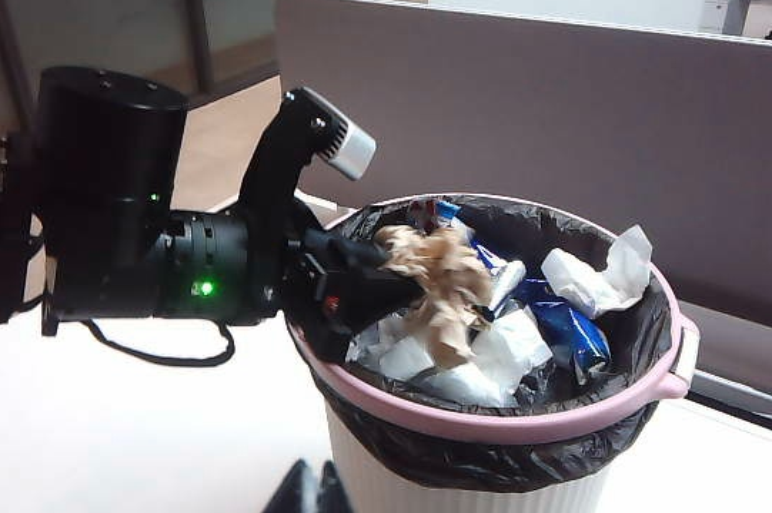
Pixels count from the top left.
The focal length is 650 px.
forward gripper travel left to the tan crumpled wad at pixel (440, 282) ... 26.9 centimetres.
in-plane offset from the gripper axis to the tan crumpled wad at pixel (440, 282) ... Right by 4.8 centimetres, down by 17.2 centimetres.
